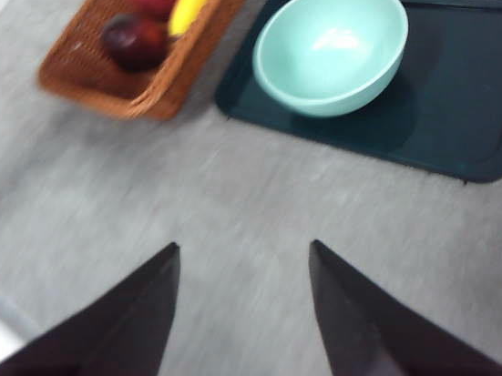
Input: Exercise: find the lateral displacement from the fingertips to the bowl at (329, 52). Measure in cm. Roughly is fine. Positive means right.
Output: 8
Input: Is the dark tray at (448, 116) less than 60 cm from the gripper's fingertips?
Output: Yes.
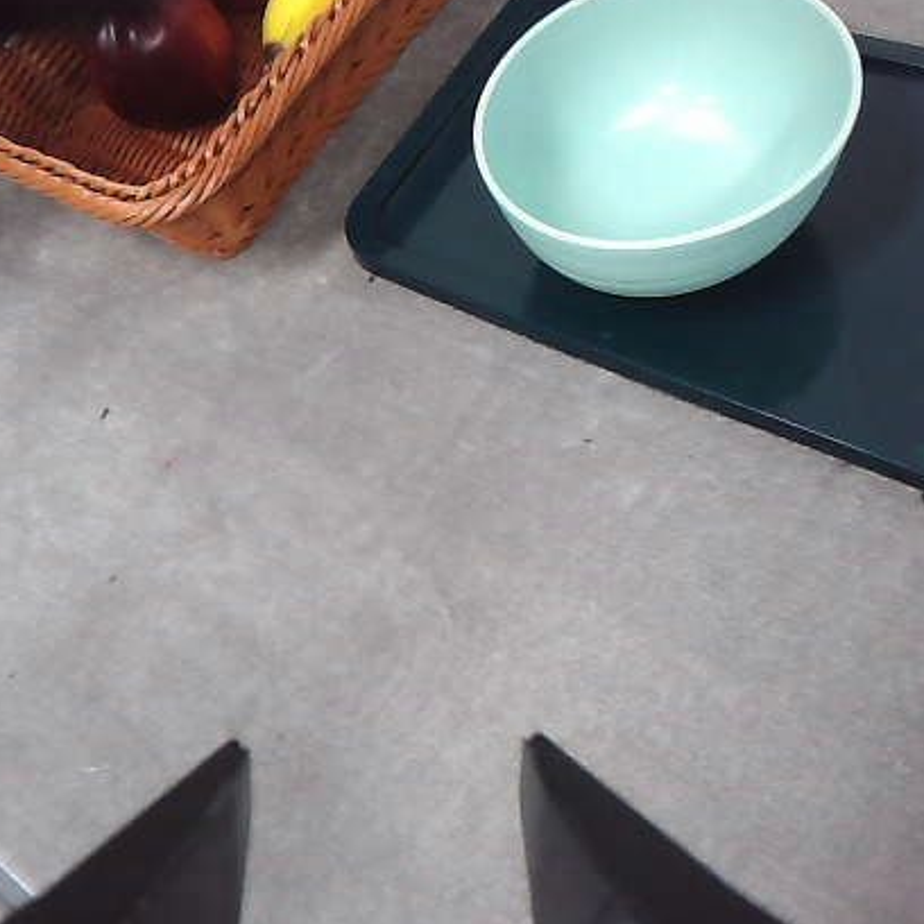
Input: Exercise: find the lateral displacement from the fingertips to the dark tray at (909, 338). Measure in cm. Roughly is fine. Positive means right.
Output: 17
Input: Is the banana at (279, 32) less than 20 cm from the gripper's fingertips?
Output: No.
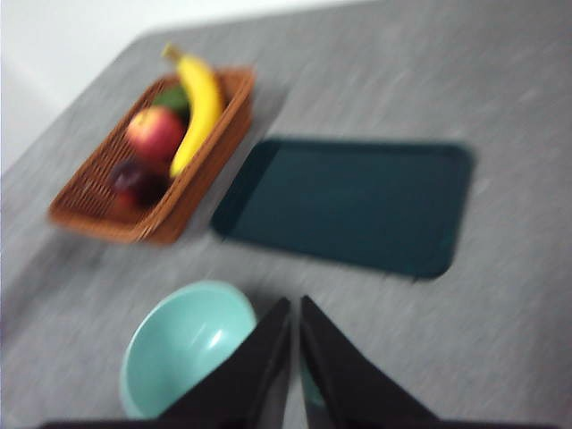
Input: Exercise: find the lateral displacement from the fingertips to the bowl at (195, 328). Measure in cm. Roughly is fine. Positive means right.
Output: -9
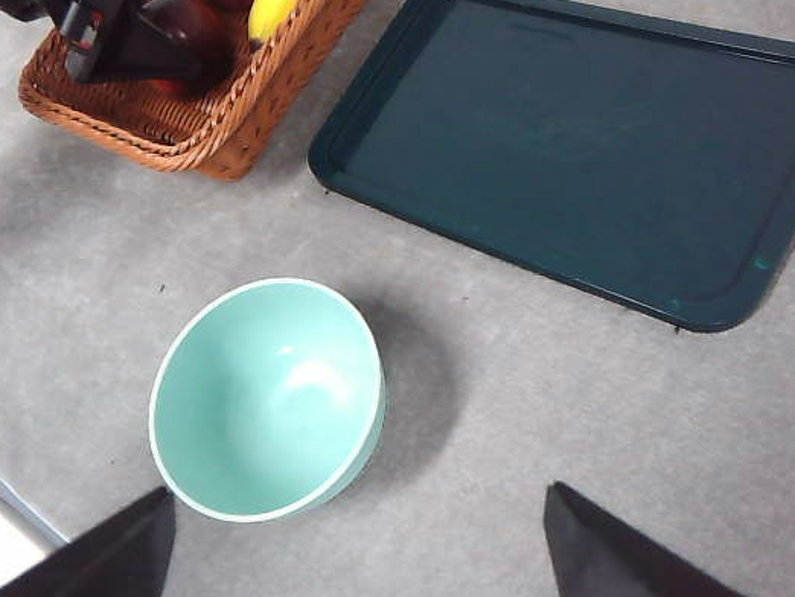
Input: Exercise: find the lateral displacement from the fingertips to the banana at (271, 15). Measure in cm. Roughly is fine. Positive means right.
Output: -5
